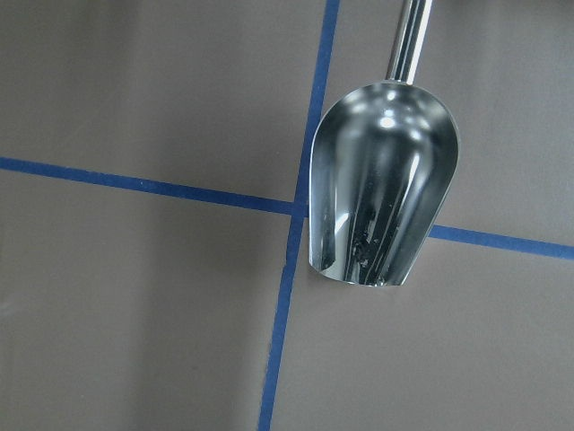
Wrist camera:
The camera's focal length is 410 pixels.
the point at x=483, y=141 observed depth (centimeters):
31.2
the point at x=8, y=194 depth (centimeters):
33.9
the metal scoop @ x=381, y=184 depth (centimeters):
28.8
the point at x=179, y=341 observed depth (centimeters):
33.5
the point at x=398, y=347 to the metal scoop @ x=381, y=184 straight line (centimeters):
13.1
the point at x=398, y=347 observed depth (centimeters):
32.4
